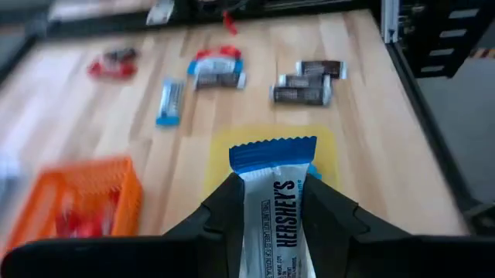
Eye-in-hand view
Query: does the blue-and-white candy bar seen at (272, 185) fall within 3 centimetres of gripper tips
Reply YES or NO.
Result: YES.
